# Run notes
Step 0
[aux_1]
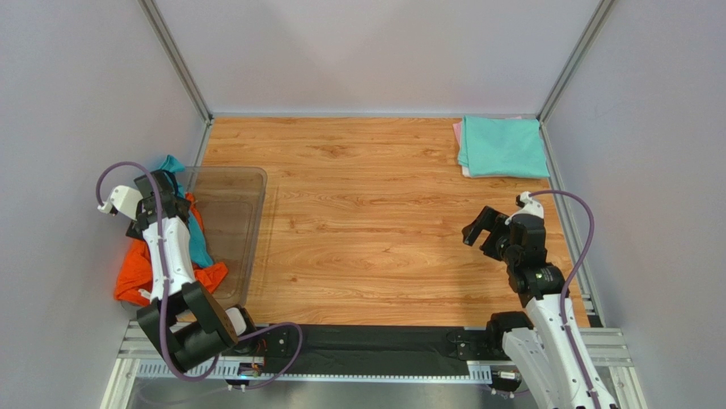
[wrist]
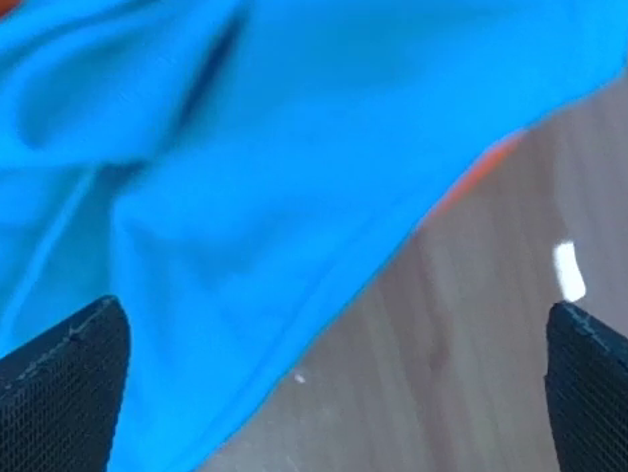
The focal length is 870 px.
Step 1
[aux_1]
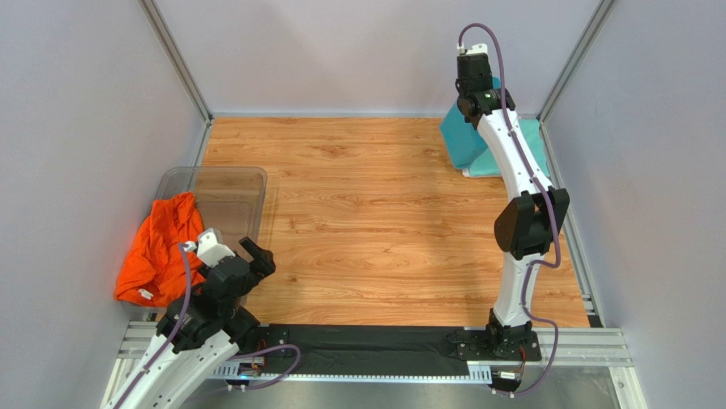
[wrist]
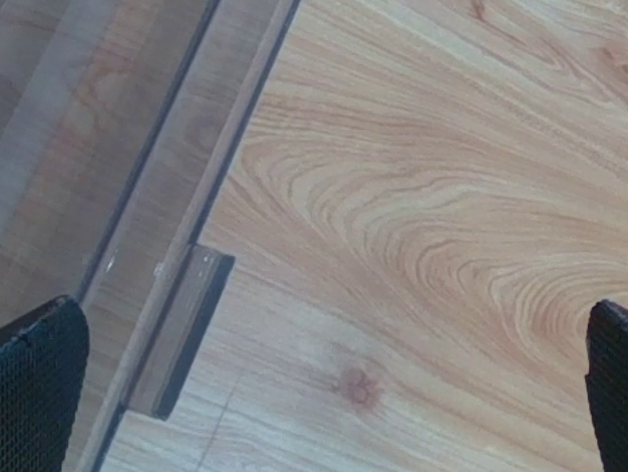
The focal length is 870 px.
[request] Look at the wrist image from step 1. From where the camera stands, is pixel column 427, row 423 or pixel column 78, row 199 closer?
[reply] pixel column 78, row 199
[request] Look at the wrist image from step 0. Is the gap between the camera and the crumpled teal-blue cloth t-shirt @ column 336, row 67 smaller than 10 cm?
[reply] no
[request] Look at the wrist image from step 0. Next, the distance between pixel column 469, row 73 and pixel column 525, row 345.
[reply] around 14.4 cm
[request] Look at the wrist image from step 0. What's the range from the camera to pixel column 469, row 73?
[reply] around 20.0 cm
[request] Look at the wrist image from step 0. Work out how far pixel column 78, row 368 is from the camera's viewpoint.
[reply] around 12.4 cm
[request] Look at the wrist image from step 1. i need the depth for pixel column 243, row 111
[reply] around 27.5 cm
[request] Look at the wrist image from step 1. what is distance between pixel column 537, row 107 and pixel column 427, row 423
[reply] around 12.2 cm
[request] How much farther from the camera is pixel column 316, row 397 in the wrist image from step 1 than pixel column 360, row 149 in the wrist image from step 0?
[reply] 7.5 cm
